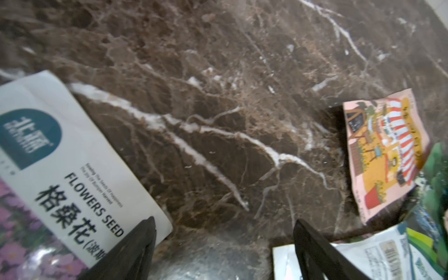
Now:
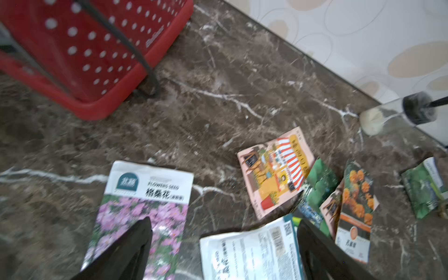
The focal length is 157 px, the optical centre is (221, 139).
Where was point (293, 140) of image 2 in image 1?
[405, 106]
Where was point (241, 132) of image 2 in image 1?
[339, 75]
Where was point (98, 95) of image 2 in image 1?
out of view
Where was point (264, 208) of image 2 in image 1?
[368, 207]
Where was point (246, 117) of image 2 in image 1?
[346, 52]
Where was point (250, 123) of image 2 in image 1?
[350, 63]
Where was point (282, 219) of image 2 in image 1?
[395, 229]
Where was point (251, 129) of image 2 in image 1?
[351, 73]
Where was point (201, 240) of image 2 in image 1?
[274, 250]
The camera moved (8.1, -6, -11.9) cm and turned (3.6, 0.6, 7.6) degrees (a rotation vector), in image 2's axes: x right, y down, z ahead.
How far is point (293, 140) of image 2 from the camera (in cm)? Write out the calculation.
Match in image 1: (405, 106)
Lens distortion: small
Corrected for the turn = (405, 106) rotated by (-3.6, -0.6, -7.6) degrees = (393, 93)
Parallax in x = 393 - 293 = 100 px
Pixels from centre = 393 - 221 = 172 px
Depth = (focal length * move right - pixels from centre * move ahead) / parallax = (157 * 8.1 - 172 * (-11.9)) / 100 = (1271.7 - (-2046.8)) / 100 = 3318.5 / 100 = 33.2 cm
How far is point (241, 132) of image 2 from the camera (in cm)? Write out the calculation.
Match in image 1: (339, 75)
Lens distortion: small
Corrected for the turn = (339, 75) rotated by (-3.6, -0.6, -7.6) degrees = (325, 72)
Parallax in x = 325 - 241 = 84 px
Pixels from centre = 325 - 221 = 104 px
Depth = (focal length * move right - pixels from centre * move ahead) / parallax = (157 * 8.1 - 104 * (-11.9)) / 84 = (1271.7 - (-1237.6)) / 84 = 2509.3 / 84 = 29.9 cm
